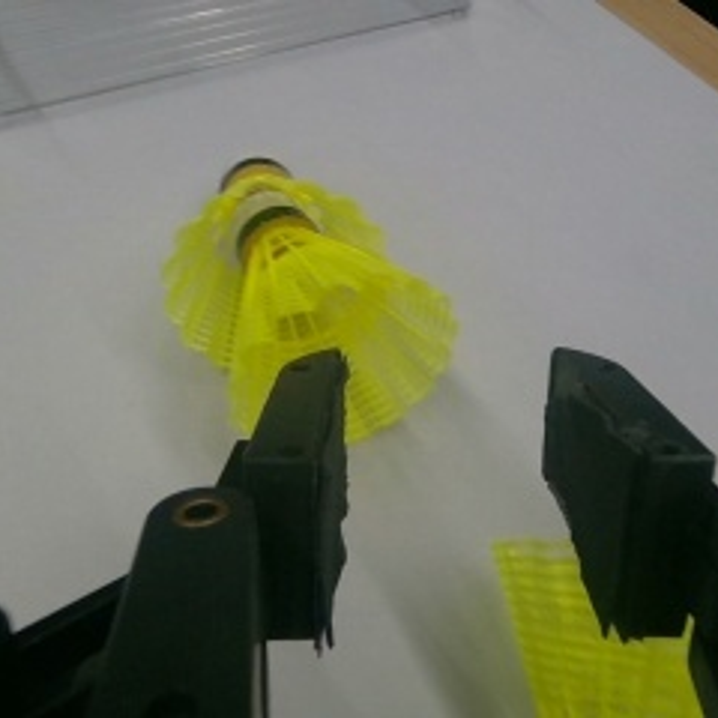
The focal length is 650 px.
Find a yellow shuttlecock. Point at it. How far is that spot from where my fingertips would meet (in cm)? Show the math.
Where the fingertips would meet: pixel (442, 397), depth ≈ 11.2 cm
Yellow shuttlecock: pixel (306, 294), depth ≈ 18.1 cm
Forward = object depth - fingertip depth = 18.1 - 11.2 = 6.9 cm
Right of the fingertips ≈ -3.2 cm
Down from the fingertips ≈ -2.4 cm
Straight-line distance = √(forward² + right² + down²) = √(6.9² + (-3.2)² + (-2.4)²) = 8.0 cm
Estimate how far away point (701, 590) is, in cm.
7.3
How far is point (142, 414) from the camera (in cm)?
19.2
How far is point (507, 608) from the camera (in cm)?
17.6
